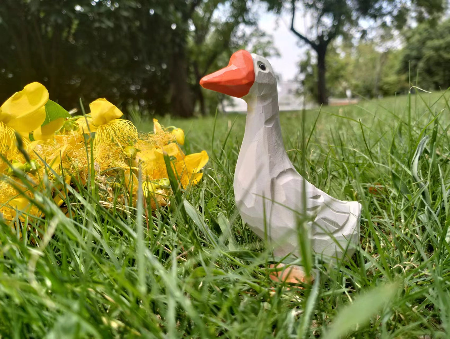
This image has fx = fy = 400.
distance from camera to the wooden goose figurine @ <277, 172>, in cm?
16.5 cm
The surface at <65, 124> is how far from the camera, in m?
0.181 m
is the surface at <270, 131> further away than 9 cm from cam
yes
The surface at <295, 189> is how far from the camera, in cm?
16.4 cm
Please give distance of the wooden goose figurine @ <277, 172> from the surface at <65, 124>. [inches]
3.8 in
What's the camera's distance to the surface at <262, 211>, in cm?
16.4 cm
